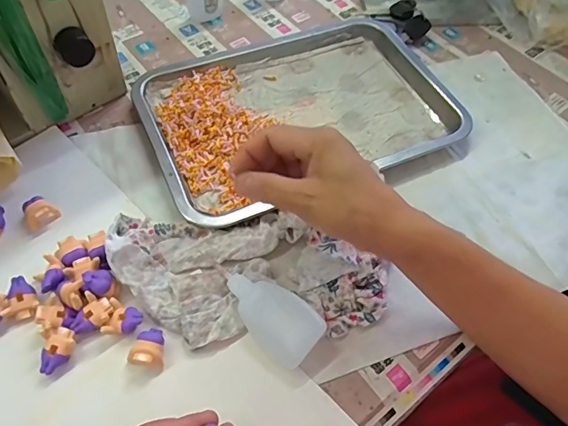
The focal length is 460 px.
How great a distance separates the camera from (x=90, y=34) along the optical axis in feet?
1.375

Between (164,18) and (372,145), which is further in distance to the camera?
(164,18)

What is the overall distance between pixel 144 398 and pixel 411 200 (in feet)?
0.936

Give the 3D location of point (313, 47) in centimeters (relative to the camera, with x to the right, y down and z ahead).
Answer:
(3.5, -19.7, 54.7)

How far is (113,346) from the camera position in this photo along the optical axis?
344mm

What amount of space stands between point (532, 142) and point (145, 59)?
434 millimetres

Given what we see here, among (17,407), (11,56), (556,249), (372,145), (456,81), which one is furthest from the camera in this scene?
(456,81)

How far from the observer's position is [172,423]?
0.905 feet

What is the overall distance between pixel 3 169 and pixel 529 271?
476 millimetres

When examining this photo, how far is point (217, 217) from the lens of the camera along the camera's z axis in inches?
15.72

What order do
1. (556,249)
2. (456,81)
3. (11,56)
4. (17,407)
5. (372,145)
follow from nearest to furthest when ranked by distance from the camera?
1. (17,407)
2. (11,56)
3. (556,249)
4. (372,145)
5. (456,81)

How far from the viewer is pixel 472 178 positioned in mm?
455

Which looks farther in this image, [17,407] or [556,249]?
[556,249]

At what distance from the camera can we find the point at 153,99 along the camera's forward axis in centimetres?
48.5

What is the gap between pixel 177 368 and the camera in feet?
1.126

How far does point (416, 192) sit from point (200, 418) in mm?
277

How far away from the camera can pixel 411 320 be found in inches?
14.60

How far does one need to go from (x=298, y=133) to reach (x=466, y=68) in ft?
1.069

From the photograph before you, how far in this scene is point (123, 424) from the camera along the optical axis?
32.4cm

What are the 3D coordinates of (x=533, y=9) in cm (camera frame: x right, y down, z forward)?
(31.2, -25.4, 58.0)

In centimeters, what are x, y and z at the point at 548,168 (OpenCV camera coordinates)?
(26.7, -4.5, 47.0)

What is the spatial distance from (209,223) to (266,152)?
0.093m

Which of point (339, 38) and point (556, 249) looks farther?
point (339, 38)
